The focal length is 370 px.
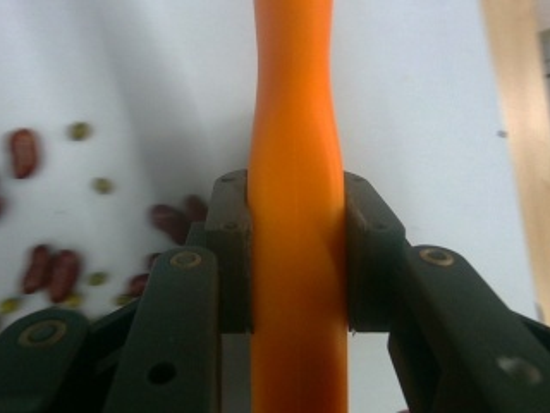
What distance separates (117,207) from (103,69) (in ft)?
0.138

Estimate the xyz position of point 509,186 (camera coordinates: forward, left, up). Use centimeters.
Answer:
(22.9, -14.1, 1.2)

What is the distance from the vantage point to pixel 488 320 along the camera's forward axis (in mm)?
55

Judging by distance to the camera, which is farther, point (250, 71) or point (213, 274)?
point (250, 71)

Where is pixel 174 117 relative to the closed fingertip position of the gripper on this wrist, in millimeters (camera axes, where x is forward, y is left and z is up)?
(11, 38, 36)

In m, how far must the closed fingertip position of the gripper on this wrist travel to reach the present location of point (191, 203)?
0.036

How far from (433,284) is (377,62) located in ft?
0.439

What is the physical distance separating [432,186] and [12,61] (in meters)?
0.180

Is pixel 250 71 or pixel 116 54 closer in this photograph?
pixel 116 54

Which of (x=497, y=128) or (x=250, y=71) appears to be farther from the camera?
(x=497, y=128)

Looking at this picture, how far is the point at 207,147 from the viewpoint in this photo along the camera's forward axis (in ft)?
0.424

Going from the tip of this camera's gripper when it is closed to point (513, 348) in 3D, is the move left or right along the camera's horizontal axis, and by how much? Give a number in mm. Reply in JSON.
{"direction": "right", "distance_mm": 27}

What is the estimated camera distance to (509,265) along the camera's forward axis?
0.758ft

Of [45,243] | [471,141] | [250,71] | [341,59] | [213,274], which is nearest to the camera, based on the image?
[213,274]

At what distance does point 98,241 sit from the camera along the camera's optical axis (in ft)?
0.368

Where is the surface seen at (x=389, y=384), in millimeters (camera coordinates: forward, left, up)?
(179, -54, -84)

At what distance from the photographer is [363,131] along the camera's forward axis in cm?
16.6

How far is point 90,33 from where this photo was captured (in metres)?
0.109

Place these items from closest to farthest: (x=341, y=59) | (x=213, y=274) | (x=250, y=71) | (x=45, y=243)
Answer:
(x=213, y=274) → (x=45, y=243) → (x=250, y=71) → (x=341, y=59)

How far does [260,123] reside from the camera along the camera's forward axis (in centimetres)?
7.8

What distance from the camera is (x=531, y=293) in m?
0.246

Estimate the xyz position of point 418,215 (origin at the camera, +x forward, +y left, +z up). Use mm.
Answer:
(186, -70, -5)

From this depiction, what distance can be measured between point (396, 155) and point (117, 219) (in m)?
0.126

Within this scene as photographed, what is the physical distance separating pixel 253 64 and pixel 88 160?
0.067 meters

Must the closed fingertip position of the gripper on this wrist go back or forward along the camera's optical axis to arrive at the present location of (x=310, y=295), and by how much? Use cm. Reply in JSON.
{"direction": "back", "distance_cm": 3.9}

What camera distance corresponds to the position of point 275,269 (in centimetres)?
7.4

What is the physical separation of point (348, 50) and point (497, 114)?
115 mm
